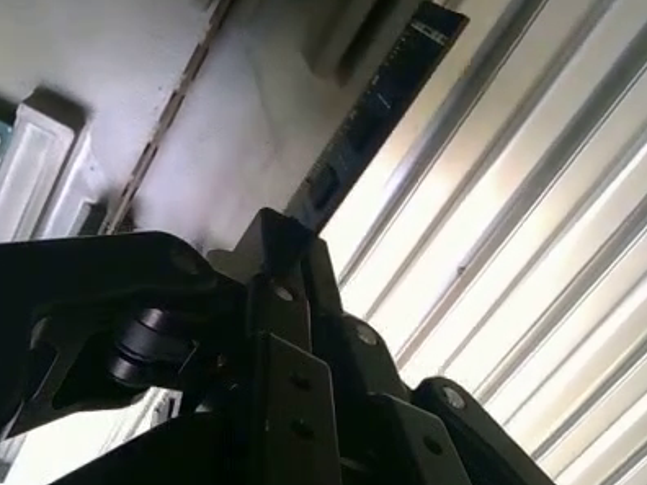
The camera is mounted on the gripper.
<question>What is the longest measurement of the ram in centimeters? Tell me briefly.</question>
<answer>At full length, the ram measures close to 5.4 centimeters.</answer>
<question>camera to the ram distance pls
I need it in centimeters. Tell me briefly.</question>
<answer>Along the camera's viewing axis, the ram is 13.7 centimeters out.</answer>
